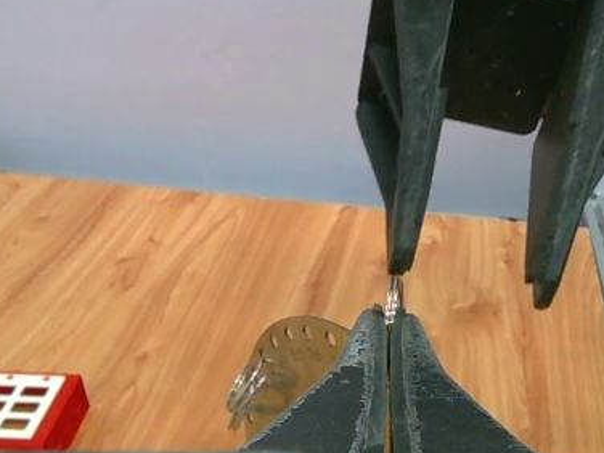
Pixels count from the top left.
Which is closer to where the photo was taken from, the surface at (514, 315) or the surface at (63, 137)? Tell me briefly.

The surface at (514, 315), it seems.

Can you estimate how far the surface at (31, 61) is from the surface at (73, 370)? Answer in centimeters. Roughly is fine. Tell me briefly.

About 43cm, straight-line.

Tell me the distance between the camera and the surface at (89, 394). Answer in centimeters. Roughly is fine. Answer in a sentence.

The camera is 52cm from the surface at (89, 394).

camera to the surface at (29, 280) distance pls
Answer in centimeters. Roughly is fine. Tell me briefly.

65cm from the camera.

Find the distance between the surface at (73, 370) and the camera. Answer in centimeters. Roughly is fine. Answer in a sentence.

It's 55cm away.

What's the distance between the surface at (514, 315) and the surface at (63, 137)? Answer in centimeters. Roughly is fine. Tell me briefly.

Looks like 58cm.

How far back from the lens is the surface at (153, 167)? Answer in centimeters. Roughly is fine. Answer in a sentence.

It's about 87cm away.

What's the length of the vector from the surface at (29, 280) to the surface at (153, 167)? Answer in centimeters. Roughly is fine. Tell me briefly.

Around 25cm.

